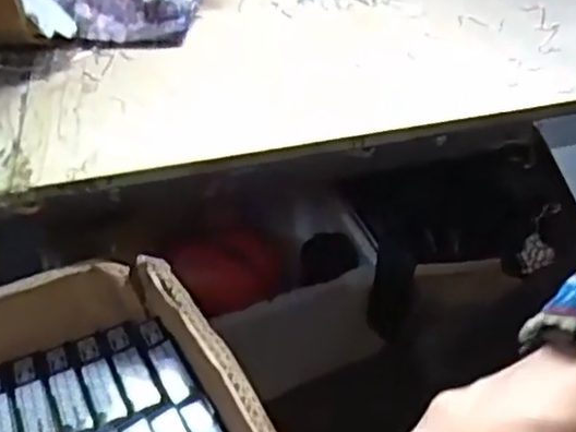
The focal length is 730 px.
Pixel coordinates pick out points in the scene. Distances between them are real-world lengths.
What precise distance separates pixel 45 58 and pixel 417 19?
27.5cm

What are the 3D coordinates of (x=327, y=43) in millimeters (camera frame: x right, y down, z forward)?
(32, -136, 570)

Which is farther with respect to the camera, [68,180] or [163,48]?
[163,48]

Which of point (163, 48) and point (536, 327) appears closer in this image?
point (536, 327)

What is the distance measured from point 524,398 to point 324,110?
0.355 metres

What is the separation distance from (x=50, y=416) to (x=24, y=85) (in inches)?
8.84

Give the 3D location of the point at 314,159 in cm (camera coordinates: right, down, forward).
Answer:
(1.8, -3.6, 46.6)

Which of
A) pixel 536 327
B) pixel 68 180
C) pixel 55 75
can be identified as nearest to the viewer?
pixel 536 327

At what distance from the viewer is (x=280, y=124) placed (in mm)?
601

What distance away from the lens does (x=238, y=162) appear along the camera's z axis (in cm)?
45.1

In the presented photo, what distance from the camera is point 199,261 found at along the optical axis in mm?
893

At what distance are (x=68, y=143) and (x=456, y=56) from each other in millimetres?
284

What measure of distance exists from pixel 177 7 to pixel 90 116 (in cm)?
12.5

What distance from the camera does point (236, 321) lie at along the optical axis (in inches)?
31.89

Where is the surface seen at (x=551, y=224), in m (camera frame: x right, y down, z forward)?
(0.301, 0.009, 0.815)

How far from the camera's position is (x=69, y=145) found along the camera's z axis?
18.48 inches

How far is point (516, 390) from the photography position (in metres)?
0.283

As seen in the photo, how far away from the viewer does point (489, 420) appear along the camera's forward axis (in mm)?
278

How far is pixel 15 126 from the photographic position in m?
0.489

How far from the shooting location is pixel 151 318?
1.634ft

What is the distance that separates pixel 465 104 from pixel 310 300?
1.164ft

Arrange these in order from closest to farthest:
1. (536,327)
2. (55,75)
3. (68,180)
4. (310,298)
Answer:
(536,327) < (68,180) < (55,75) < (310,298)
